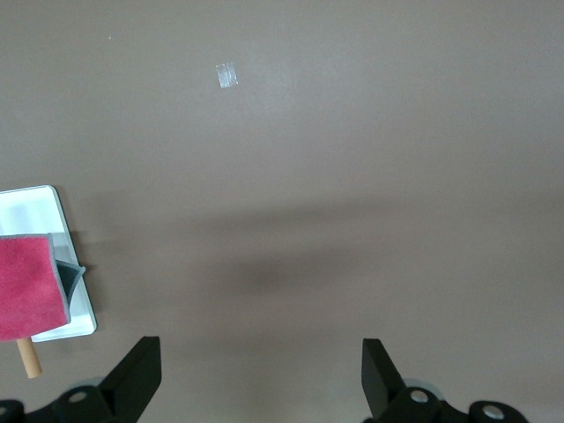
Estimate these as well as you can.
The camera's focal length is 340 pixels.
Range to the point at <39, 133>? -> 47.6 centimetres.
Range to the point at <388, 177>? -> 49.5 centimetres.
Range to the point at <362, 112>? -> 47.5 centimetres.
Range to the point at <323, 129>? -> 47.9 centimetres.
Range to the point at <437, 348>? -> 55.9 centimetres.
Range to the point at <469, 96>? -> 47.1 centimetres.
